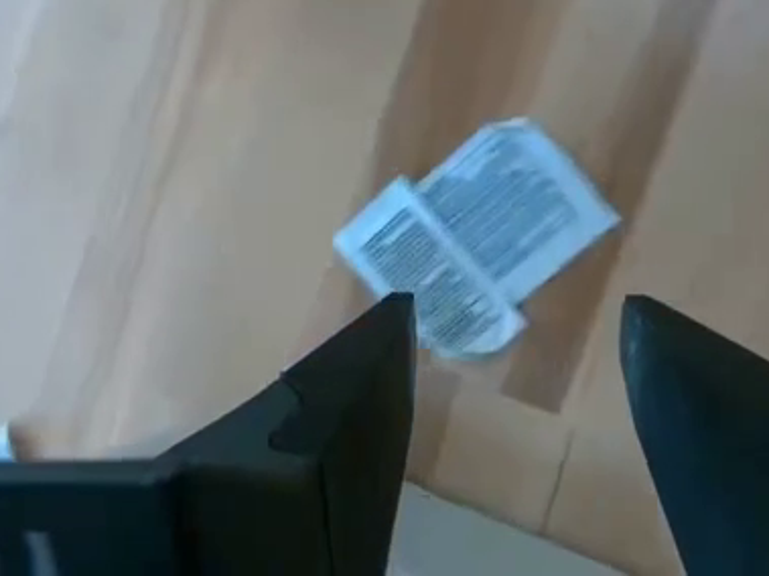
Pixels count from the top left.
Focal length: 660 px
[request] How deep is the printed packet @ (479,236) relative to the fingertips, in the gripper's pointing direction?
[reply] 0.101 m
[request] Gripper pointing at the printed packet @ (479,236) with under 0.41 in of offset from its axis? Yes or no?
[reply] No
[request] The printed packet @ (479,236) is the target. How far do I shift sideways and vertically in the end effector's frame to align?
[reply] Left by 0.006 m, then down by 0.023 m
